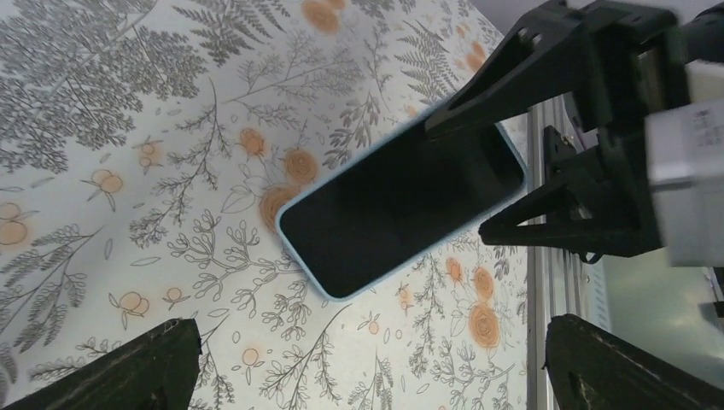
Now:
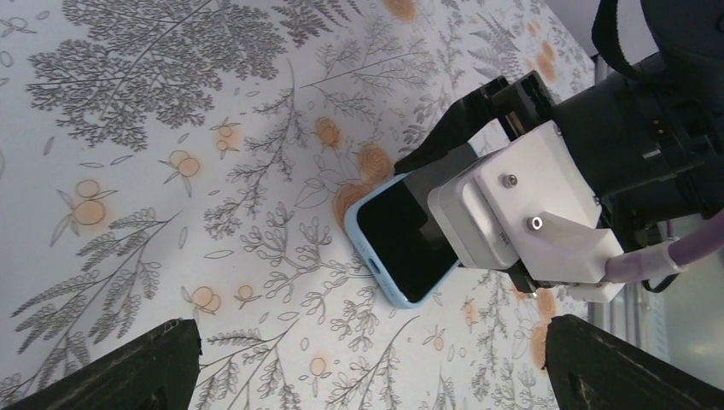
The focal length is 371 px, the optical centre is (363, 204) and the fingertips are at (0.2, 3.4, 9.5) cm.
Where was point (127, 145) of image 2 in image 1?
[47, 168]
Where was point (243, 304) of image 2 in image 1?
[172, 305]
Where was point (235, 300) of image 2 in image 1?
[163, 302]
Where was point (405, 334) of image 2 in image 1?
[338, 321]
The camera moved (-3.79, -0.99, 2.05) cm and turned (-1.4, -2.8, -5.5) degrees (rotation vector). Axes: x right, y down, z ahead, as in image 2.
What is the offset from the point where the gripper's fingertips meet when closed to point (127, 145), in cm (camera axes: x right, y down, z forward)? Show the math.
In image 1: (47, 168)
Lens distortion: small
Corrected for the turn = (47, 168) rotated by (1.4, 2.8, 5.5) degrees = (81, 132)
Disparity in x = 81 - 127 = -46 px
Pixels from centre = 81 - 363 = -282 px
Depth = (focal length * move right - pixels from centre * move ahead) / disparity = (371 * (-3.79) - (-282) * 2.05) / (-46) = (-1406.09 - (-578.1)) / (-46) = -827.99 / (-46) = 18.0 cm
Right of the camera ≈ -11.6 cm
Down from the camera ≈ -2.9 cm
Offset = (right, down, depth) - fingertips = (-11.6, -2.9, 18.0) - (0.2, 3.4, 9.5) = (-11.8, -6.3, 8.5) cm
Is that point where the fingertips would close? no
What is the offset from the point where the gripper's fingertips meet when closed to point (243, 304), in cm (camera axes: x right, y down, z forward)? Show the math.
In image 1: (172, 305)
Lens distortion: small
Corrected for the turn = (172, 305) rotated by (1.4, 2.8, 5.5) degrees = (187, 276)
Disparity in x = 187 - 243 = -56 px
Pixels from centre = 187 - 363 = -176 px
Depth = (focal length * move right - pixels from centre * move ahead) / disparity = (371 * (-3.79) - (-176) * 2.05) / (-56) = (-1406.09 - (-360.8)) / (-56) = -1045.29 / (-56) = 18.7 cm
Right of the camera = (x - centre x) * depth / focal length = (243 - 363) * 18.7 / 371 = -6.0 cm
Down from the camera = (y - centre y) * depth / focal length = (304 - 204) * 18.7 / 371 = 5.0 cm
Offset = (right, down, depth) - fingertips = (-6.0, 5.0, 18.7) - (0.2, 3.4, 9.5) = (-6.2, 1.6, 9.2) cm
Is that point where the fingertips would close? no
